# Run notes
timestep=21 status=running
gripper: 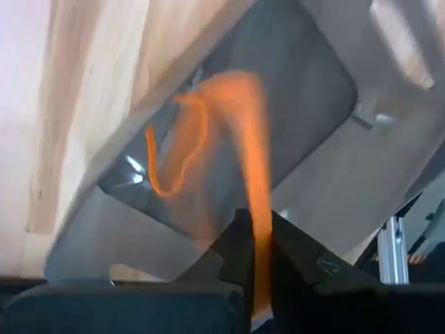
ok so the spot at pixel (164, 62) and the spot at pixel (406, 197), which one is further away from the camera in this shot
The spot at pixel (406, 197).
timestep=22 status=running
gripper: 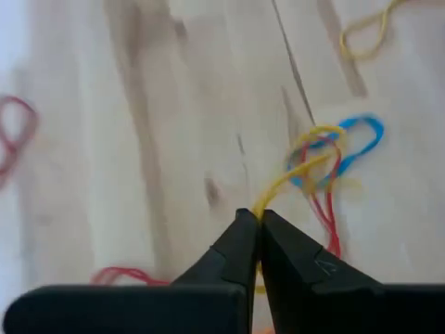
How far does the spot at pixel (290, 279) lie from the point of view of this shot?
0.067 m.
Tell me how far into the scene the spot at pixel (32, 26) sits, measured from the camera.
0.281 m.
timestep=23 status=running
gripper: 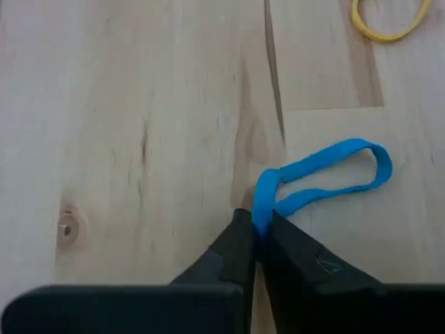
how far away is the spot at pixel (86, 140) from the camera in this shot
0.121 m.
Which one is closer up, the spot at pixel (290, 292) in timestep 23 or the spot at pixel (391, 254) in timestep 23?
The spot at pixel (290, 292) in timestep 23.
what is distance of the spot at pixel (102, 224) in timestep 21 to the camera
0.220 m.
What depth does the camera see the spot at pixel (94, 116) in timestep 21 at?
0.179 m.
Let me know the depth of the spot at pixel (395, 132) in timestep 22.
0.206 m.
